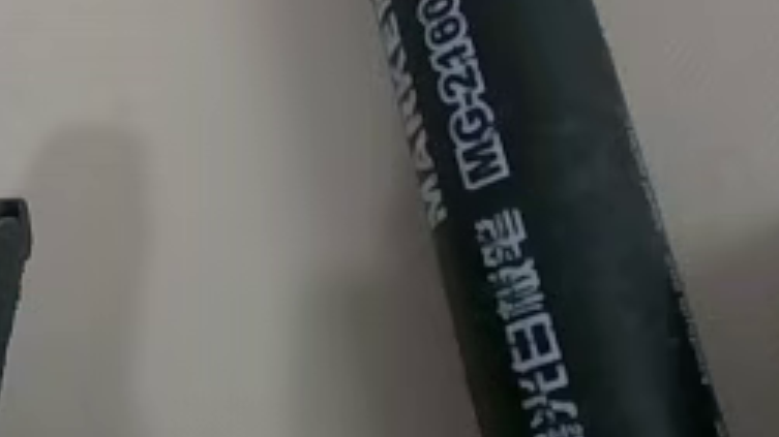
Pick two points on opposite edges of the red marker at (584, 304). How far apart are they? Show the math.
True size ≈ 1.8 cm
Edge pixels: (456, 341), (677, 278)
Size in the image = √((677 − 456)² + (341 − 278)²) = 230 px
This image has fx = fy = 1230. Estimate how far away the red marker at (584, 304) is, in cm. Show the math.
Depth = focal length × true size ÷ size in the image = 1230 × 1.8 ÷ 230 = 9.6 cm
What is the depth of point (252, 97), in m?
0.117
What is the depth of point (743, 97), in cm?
10.7
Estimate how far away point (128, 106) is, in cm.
11.9
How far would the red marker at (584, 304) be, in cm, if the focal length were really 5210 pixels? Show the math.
Depth = focal length × true size ÷ size in the image = 5210 × 1.8 ÷ 230 = 40.8 cm
